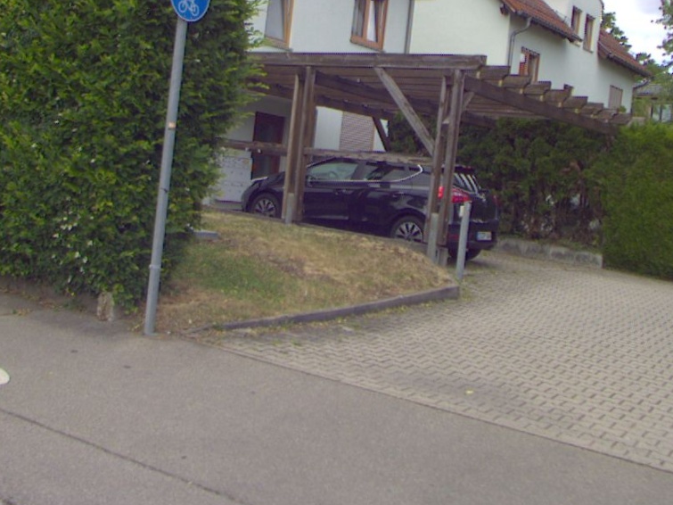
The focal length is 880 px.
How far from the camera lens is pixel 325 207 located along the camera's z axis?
13.2 metres

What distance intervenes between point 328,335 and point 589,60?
24200 mm

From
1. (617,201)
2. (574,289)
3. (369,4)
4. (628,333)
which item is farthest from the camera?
(369,4)

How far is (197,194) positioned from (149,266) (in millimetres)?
719

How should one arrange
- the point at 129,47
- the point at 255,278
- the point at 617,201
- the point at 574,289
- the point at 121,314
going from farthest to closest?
the point at 617,201, the point at 574,289, the point at 255,278, the point at 121,314, the point at 129,47

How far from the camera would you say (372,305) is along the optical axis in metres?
8.70

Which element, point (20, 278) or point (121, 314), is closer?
point (121, 314)

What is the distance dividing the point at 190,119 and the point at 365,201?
18.4 feet

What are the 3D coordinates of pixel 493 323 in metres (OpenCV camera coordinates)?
(1.58, 0.68, 9.07)

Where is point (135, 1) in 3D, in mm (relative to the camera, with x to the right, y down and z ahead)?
(-1524, -1821, 6492)

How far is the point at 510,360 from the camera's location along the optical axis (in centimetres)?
750

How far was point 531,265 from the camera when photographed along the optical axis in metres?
14.5

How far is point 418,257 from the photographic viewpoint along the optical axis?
36.2 feet

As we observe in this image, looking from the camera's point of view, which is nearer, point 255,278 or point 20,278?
point 20,278

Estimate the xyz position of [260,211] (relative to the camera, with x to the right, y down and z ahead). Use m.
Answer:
(-1.22, -0.64, 13.89)

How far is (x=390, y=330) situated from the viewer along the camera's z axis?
326 inches

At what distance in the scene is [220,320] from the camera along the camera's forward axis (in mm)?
7187

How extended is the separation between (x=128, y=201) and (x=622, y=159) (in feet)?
35.2

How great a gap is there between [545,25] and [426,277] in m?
17.0

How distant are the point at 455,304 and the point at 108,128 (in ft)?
15.5

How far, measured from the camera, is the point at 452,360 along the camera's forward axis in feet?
23.8

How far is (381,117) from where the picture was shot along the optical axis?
17.8 metres

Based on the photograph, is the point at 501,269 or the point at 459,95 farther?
the point at 501,269
